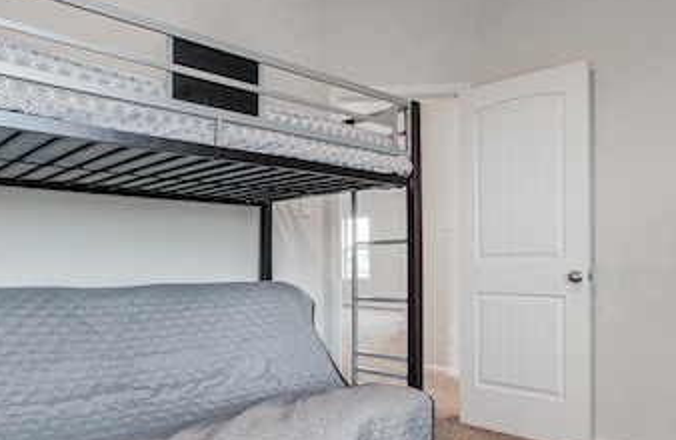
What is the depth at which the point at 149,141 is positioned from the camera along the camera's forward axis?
1.47 meters

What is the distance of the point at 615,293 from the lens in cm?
268

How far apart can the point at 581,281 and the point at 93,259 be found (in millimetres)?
2296

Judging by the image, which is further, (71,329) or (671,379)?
(671,379)

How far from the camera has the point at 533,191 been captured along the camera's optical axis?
115 inches

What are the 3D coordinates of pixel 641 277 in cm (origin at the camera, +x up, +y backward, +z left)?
(-28, -260, -141)

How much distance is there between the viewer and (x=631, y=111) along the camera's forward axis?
2710 mm

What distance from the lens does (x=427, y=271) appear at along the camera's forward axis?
179 inches

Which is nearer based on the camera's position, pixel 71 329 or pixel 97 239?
pixel 71 329

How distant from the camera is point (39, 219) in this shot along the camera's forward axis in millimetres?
2157

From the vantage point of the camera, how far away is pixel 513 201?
299cm

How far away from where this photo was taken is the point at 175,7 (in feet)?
8.97

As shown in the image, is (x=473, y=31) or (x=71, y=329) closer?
(x=71, y=329)

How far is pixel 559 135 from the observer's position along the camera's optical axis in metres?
2.84

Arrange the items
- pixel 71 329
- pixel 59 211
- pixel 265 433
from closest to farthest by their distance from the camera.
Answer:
pixel 265 433, pixel 71 329, pixel 59 211

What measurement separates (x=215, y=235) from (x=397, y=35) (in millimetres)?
1689

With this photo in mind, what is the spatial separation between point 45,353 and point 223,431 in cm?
63

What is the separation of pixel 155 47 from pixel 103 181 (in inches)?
32.1

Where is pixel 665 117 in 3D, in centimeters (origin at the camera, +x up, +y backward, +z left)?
(46, -259, -149)

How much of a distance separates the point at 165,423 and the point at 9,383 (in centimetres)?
47

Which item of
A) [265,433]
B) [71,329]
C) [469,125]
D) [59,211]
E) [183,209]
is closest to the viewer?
[265,433]

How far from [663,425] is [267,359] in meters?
1.82

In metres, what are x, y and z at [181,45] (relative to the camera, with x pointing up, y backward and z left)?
(0.70, -2.20, 0.64)
